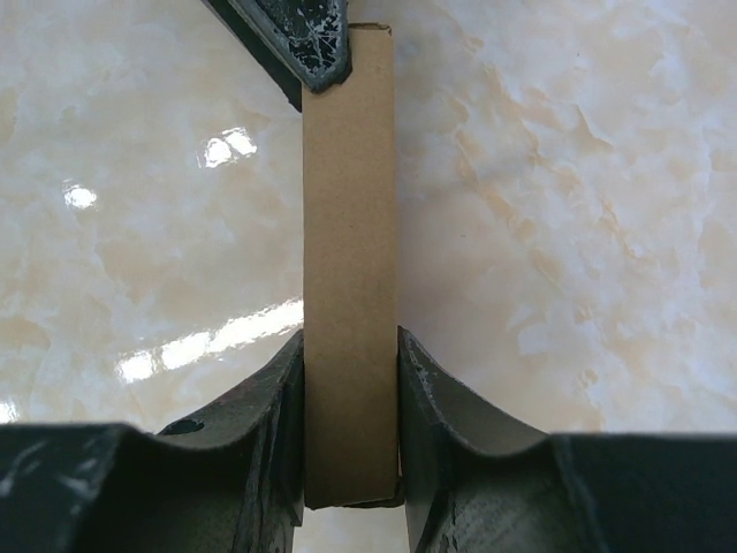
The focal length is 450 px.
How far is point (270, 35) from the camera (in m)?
0.12
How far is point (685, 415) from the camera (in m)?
0.20
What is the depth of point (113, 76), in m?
0.21
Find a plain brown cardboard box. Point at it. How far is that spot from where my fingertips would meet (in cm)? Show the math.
Where the fingertips would meet: at (357, 341), depth ≈ 14.9 cm
Plain brown cardboard box: at (351, 394), depth ≈ 11.7 cm
Forward = object depth - fingertip depth = 11.7 - 14.9 = -3.2 cm
Right of the fingertips ≈ -0.1 cm
Down from the fingertips ≈ 1.0 cm
Straight-line distance = sqrt(forward^2 + right^2 + down^2) = sqrt((-3.2)^2 + (-0.1)^2 + 1.0^2) = 3.4 cm
